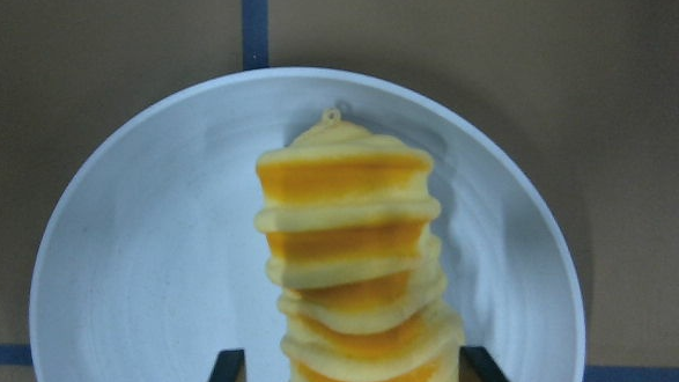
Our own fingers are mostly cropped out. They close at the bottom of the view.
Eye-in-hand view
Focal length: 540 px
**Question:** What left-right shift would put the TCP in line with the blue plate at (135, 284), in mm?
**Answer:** It comes to 84mm to the left.

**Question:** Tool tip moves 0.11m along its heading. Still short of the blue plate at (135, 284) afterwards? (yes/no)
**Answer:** no

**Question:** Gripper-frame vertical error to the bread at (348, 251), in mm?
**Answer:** You'd move 34mm up.

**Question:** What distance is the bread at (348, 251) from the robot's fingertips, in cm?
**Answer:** Around 3.6cm to the bread at (348, 251).

